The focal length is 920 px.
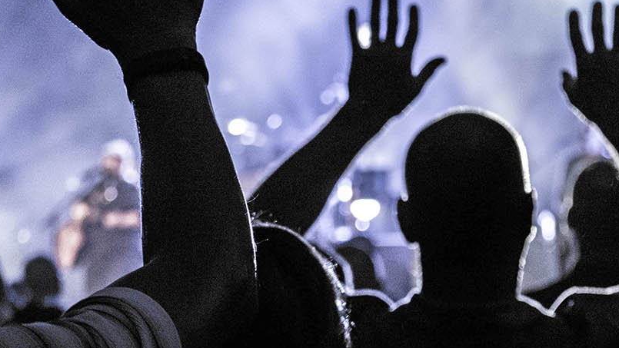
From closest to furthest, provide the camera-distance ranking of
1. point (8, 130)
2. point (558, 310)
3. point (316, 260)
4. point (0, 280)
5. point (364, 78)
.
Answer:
point (316, 260) → point (558, 310) → point (364, 78) → point (0, 280) → point (8, 130)

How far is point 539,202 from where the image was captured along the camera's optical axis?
12.4 m

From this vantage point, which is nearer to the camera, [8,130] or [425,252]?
[425,252]

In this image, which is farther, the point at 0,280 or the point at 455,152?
the point at 0,280

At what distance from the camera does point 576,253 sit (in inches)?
117

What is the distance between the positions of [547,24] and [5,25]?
23.5 feet

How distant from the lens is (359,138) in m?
1.92

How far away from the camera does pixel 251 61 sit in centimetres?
1386

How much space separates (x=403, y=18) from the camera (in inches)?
511

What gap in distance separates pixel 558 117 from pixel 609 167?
35.1 feet

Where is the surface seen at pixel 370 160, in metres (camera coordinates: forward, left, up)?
(13.01, -0.86, 0.19)

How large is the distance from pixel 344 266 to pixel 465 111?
666 mm

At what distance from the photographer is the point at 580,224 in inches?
109

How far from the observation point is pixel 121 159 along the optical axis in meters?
8.44

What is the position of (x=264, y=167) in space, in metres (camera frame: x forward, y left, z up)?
(11.80, 0.58, 0.09)

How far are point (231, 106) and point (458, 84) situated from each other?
3.40 metres

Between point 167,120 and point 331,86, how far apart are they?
1289 cm

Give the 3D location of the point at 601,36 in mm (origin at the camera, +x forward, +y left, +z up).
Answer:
(2089, -667, 315)

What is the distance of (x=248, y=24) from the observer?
539 inches

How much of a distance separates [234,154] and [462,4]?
3930 mm

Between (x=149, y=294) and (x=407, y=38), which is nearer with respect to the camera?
(x=149, y=294)

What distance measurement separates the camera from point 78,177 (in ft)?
40.7

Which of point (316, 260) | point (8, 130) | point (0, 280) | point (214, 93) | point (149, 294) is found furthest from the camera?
point (214, 93)
